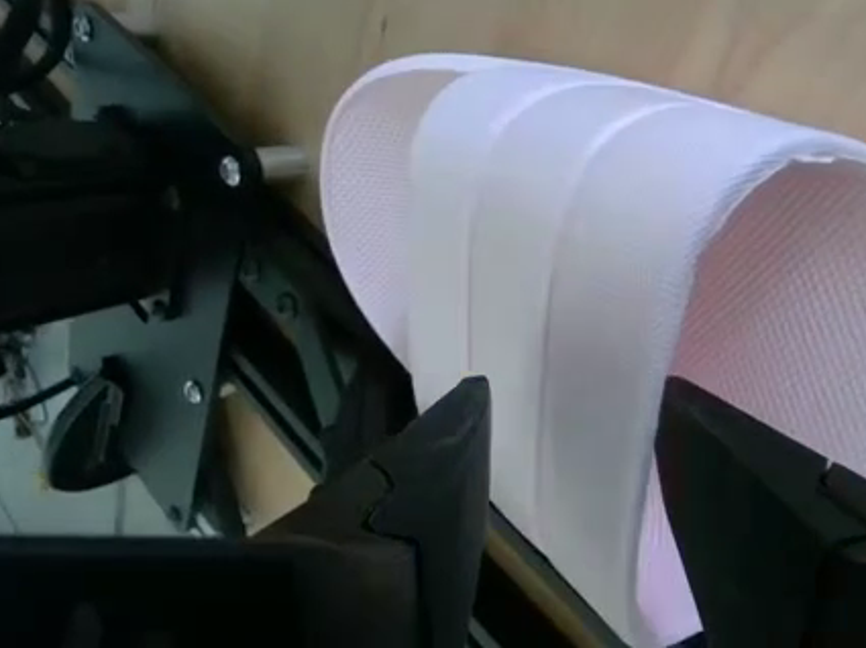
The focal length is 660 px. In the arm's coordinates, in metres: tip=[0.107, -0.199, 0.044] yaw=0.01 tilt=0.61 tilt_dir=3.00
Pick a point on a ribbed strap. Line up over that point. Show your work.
Ribbed strap: pixel (573, 322)
Where the gripper would land: (556, 403)
Offset right in the picture ≈ 0.003 m
Offset up in the picture ≈ 0.014 m
Picture right, in the arm's axes = (cos(yaw), sin(yaw)) = (cos(0.01), sin(0.01)) = (1.000, 0.010)
Picture up, in the arm's axes = (-sin(yaw), cos(yaw)) = (-0.010, 1.000)
Move = offset right × picture right + offset up × picture up = 0.003 × (1.000, 0.010) + 0.014 × (-0.010, 1.000) = (0.003, 0.014) m
New position = tip + move = (0.107, -0.199) + (0.003, 0.014) = (0.110, -0.185) m
Distance to move = √(0.003² + 0.014²) = 0.014 m
Lined up before the move (within 0.02 m)? 0.014 < 0.02, so yes
